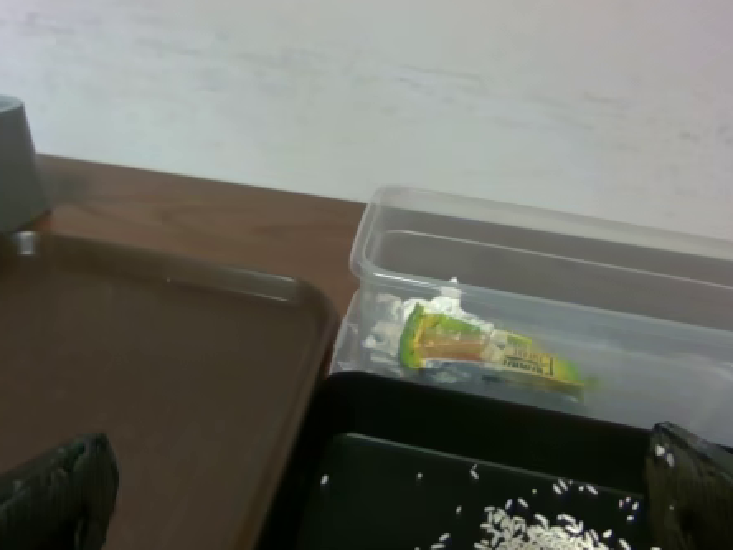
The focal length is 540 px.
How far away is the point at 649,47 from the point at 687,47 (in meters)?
0.035

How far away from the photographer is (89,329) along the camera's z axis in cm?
36.7

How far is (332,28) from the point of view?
1.744 feet

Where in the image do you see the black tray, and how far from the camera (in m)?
(390, 430), 0.312 m

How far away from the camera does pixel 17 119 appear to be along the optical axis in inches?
18.17

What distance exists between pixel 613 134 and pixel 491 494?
0.417 meters

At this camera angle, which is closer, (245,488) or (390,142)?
(245,488)

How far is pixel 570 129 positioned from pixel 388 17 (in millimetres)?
217

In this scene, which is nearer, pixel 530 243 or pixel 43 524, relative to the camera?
pixel 43 524

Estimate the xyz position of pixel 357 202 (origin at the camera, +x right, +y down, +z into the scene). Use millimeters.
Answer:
(-10, -83, 616)

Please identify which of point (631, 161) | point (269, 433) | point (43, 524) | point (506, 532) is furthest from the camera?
point (631, 161)

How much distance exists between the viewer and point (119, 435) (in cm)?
29.4

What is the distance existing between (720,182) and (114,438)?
611 millimetres

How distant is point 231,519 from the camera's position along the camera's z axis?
0.851 feet

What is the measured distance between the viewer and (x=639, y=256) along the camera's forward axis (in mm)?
380

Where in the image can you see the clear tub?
(638,298)

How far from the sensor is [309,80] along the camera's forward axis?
1.832 ft

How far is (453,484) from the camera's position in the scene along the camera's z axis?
0.962 feet

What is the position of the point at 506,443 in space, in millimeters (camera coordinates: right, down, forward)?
(80, 96, 305)
